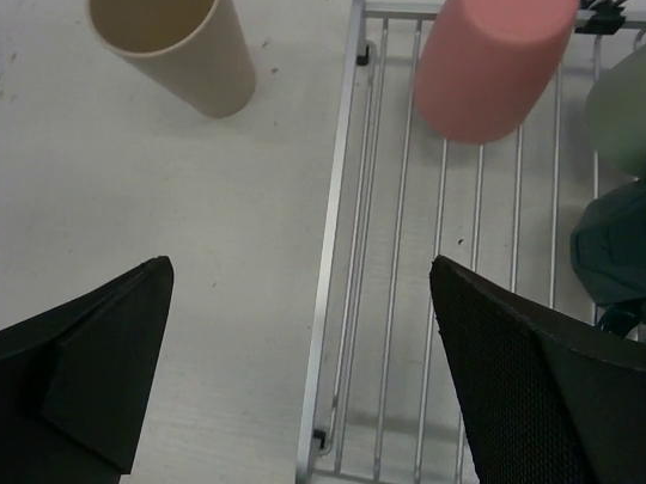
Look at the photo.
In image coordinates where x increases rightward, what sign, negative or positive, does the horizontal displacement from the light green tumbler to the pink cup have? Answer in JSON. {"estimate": "negative"}
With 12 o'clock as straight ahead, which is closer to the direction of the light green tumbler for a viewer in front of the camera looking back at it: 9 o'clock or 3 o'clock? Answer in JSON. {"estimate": "9 o'clock"}
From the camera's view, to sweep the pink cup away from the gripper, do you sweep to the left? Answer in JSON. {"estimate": "no"}
